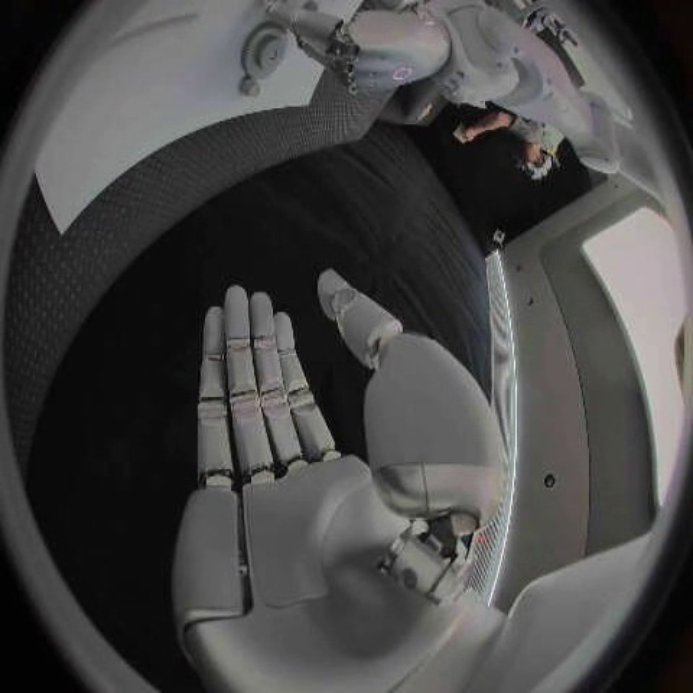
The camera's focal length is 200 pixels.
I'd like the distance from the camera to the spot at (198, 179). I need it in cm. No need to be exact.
Approximately 20cm.
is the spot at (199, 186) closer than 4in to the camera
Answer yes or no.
No.
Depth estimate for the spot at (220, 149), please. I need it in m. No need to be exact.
Approximately 0.19m.
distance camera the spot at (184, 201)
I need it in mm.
Approximately 197mm.
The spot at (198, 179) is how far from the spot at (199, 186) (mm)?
Approximately 13mm.
